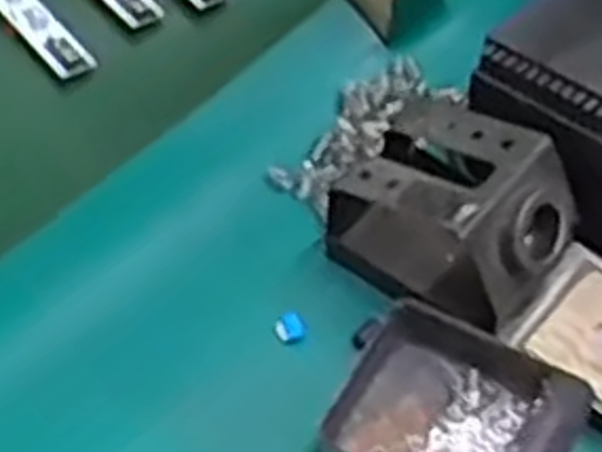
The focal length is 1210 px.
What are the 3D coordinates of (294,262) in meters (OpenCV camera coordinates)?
(-0.003, 0.017, 0.564)

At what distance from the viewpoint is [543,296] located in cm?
55.6

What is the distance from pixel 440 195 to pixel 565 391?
95 mm

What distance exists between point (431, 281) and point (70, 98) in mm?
222

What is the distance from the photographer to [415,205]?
19.83 inches

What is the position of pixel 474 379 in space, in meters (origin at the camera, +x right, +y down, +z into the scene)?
(0.075, 0.066, 0.517)

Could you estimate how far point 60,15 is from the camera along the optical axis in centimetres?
64.9

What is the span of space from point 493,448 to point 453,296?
8.5 centimetres

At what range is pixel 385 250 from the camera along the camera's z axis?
55.8 cm

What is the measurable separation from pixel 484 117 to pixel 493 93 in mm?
22

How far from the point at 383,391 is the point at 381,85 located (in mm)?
167

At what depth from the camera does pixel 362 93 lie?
0.606m

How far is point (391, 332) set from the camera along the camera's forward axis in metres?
0.531

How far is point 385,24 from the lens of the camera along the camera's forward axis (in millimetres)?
622

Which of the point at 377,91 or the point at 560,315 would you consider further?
the point at 377,91

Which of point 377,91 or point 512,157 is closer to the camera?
point 512,157

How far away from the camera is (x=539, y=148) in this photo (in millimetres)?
511

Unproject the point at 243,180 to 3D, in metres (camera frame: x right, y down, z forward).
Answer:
(-0.027, -0.022, 0.586)

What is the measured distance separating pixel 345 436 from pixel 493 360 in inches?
2.79

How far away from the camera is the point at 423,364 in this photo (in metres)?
0.528
